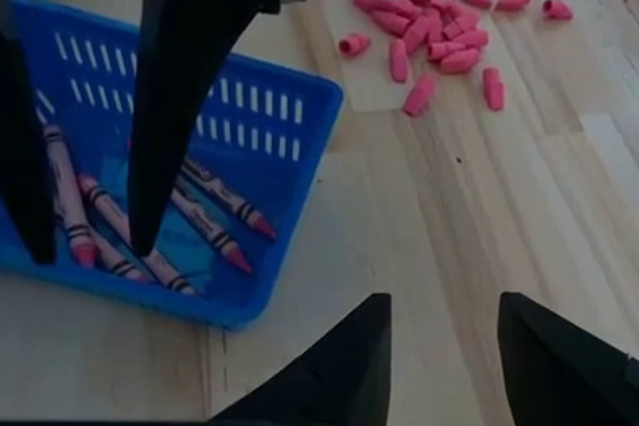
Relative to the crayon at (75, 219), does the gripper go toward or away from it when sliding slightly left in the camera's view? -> toward
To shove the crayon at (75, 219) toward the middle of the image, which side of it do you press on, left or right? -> left
